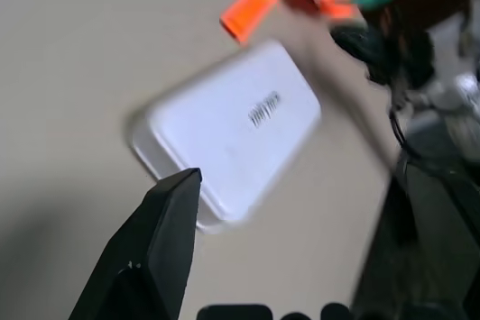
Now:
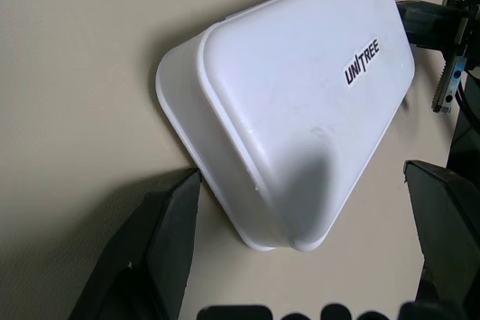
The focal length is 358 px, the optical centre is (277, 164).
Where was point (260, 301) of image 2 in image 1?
[204, 274]
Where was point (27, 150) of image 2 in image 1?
[53, 168]
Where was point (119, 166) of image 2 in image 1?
[103, 179]
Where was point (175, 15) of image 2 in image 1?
[136, 96]
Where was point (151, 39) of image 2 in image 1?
[121, 110]
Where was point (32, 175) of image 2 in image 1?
[56, 181]
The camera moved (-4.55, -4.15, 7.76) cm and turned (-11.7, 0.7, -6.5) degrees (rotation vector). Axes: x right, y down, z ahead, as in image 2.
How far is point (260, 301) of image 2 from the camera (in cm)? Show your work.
Match in image 1: (204, 274)
Lens distortion: small
With the camera's turn undone = (204, 274) rotated by (11.7, -0.7, 6.5) degrees = (195, 189)
Parallax in y = 189 - 301 = -112 px
Pixels from centre = 189 - 164 = 25 px
Depth = (focal length * move down - pixels from centre * move ahead) / parallax = (358 * (-4.15) - 25 * 7.76) / (-112) = (-1485.7 - 194) / (-112) = -1679.7 / (-112) = 15.0 cm
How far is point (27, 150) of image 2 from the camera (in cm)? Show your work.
Match in image 1: (53, 168)
Lens distortion: small
With the camera's turn undone = (53, 168) rotated by (11.7, -0.7, 6.5) degrees = (46, 67)
Parallax in y = 67 - 150 = -83 px
Pixels from centre = 67 - 164 = -97 px
Depth = (focal length * move down - pixels from centre * move ahead) / parallax = (358 * (-4.15) - (-97) * 7.76) / (-83) = (-1485.7 - (-752.72)) / (-83) = -732.98 / (-83) = 8.8 cm
